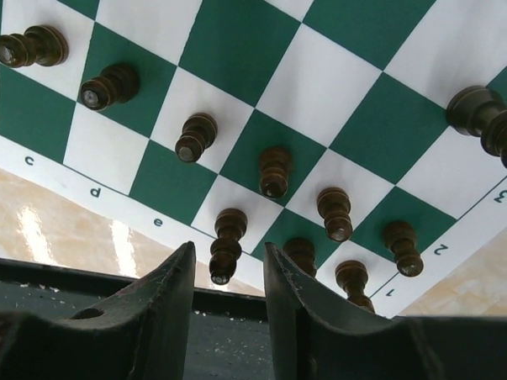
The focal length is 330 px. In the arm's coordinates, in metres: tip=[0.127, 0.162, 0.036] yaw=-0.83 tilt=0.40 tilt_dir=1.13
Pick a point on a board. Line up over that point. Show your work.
Board: at (347, 84)
Spot straight below the gripper: (230, 246)
Gap right in the picture ≈ 0.044 m
Gap up in the picture ≈ 0.070 m
Picture right, in the arm's axes = (cos(yaw), sin(yaw)) = (cos(-0.83), sin(-0.83)) = (0.675, -0.738)
Picture up, in the arm's axes = (-sin(yaw), cos(yaw)) = (0.738, 0.675)
Move = gap right × picture right + gap up × picture up = 0.044 × (0.675, -0.738) + 0.070 × (0.738, 0.675) = (0.081, 0.015) m
Target = tip + move = (0.127, 0.162) + (0.081, 0.015) = (0.208, 0.177) m
Distance to move = √(0.081² + 0.015²) = 0.082 m
Lined up already (within 0.02 m)? 0.082 ≥ 0.02, so no
